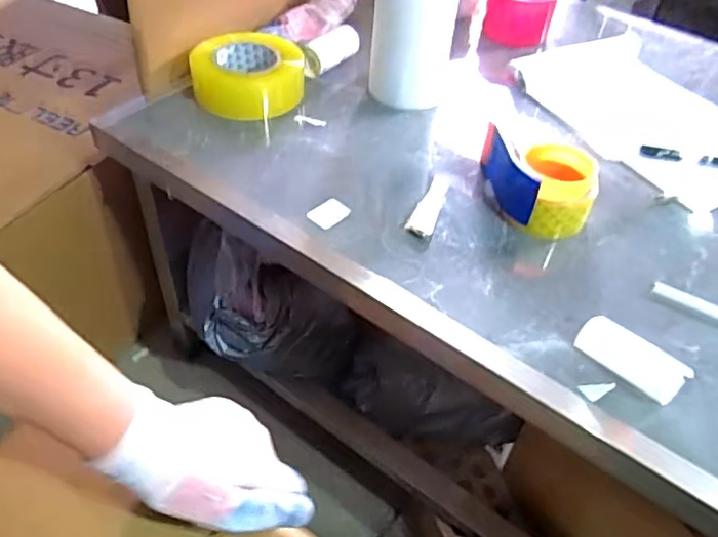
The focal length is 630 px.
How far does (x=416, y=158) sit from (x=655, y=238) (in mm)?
275

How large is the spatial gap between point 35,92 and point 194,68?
0.337m

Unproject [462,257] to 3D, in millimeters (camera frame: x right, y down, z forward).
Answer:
(103, -11, 626)

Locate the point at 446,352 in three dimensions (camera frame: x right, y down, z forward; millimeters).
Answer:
(78, 74, 560)

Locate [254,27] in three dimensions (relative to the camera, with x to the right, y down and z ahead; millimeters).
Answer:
(-141, -328, 852)

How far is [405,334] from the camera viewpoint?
580 millimetres

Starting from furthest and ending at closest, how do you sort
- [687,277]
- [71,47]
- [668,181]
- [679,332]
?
[71,47] → [668,181] → [687,277] → [679,332]

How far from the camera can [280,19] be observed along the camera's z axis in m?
0.875

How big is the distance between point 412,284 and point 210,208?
0.769ft

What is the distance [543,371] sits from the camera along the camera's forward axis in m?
0.539

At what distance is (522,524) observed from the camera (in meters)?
0.790

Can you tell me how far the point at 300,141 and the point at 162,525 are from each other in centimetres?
45.8

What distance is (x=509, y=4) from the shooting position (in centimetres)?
91.0

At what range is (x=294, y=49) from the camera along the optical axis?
79.8 centimetres

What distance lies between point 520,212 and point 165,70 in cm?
48.5

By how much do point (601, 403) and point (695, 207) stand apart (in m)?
0.308

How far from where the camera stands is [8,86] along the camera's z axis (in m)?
0.945

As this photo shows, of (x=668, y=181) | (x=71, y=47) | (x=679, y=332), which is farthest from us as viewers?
(x=71, y=47)

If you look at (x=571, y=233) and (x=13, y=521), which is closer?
(x=13, y=521)

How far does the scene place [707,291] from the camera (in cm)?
62.4

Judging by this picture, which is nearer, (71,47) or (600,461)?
(600,461)

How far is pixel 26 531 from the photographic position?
448 millimetres
